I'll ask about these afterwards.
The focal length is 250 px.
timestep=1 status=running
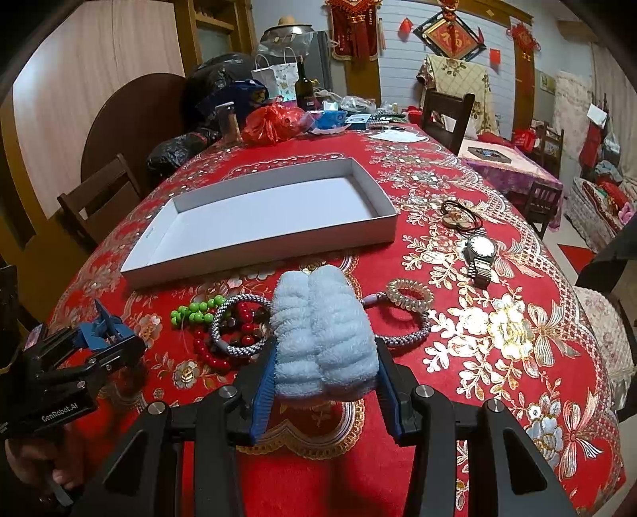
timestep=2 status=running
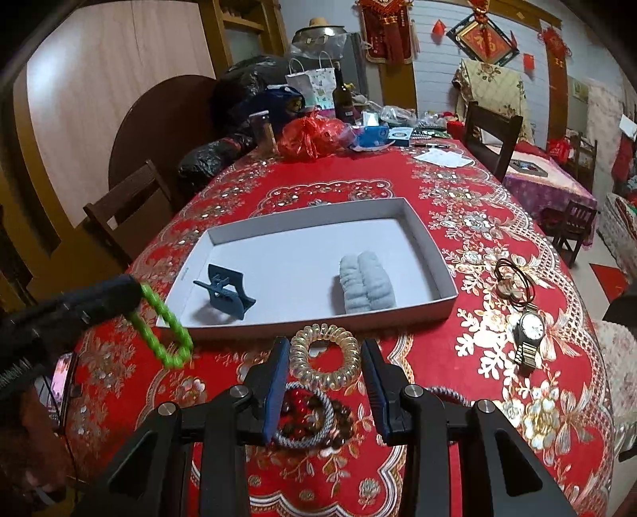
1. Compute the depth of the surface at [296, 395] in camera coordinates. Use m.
Around 0.189 metres.
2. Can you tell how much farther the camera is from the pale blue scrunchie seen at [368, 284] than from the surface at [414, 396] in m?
The pale blue scrunchie seen at [368, 284] sits 0.158 metres further back.
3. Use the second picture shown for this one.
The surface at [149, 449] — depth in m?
I'd estimate 0.048 metres.
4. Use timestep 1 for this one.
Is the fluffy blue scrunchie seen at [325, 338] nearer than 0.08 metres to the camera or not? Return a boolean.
False
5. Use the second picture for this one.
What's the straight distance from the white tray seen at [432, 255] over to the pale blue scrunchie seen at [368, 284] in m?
0.101 metres
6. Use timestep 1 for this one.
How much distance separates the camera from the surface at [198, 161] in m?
I'd say 0.709 metres.
